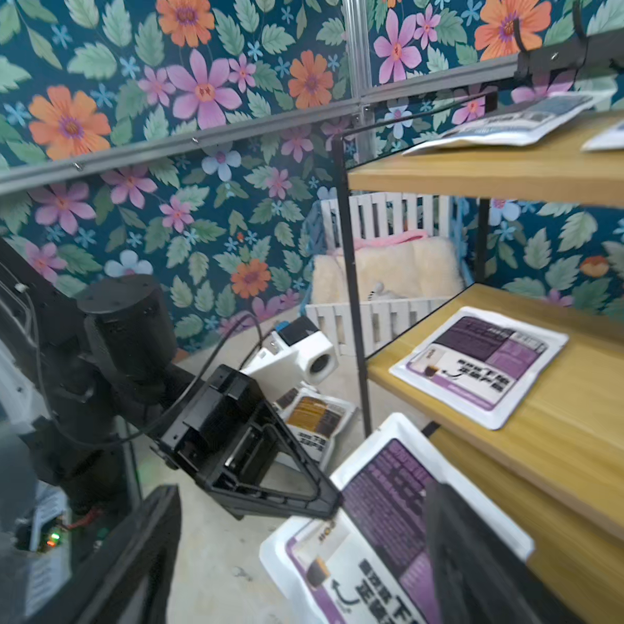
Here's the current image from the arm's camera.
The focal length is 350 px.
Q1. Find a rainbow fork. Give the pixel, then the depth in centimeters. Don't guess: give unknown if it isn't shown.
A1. unknown

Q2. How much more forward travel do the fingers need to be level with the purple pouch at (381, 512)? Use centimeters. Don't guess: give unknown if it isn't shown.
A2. Roughly 6.8 cm.

